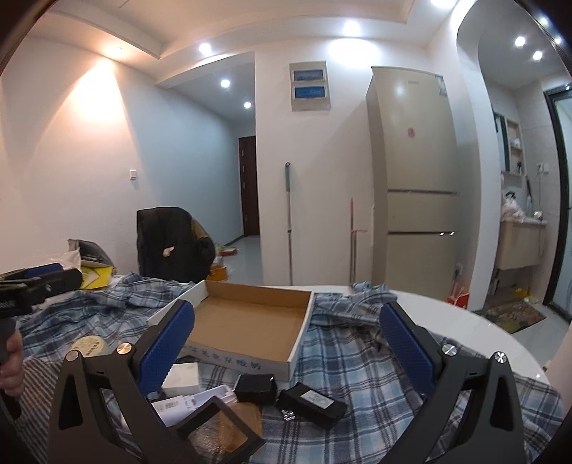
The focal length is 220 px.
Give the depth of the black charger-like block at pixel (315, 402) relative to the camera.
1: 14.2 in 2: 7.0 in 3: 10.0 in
2
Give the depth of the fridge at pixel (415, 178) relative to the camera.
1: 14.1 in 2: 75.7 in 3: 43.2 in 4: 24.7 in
3
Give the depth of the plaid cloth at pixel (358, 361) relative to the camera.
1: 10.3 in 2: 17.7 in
1
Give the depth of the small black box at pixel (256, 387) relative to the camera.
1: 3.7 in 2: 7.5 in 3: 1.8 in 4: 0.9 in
2
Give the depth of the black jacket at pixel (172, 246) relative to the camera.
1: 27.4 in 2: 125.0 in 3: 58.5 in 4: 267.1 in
3
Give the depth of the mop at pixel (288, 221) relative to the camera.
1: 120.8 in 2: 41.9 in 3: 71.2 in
3
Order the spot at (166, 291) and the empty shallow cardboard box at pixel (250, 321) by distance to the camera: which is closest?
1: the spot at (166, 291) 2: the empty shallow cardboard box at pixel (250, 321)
2
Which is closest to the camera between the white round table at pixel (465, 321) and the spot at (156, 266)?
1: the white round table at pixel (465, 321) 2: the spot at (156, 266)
1
